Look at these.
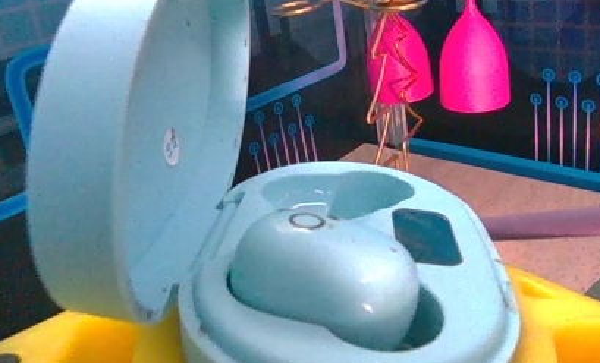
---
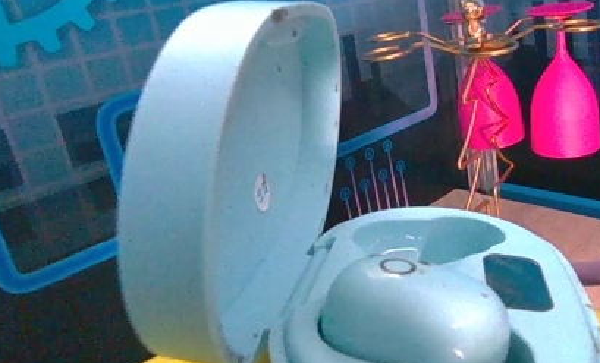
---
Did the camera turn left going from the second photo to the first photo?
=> no
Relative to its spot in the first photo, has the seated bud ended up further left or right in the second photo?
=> right
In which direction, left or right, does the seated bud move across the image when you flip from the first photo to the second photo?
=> right
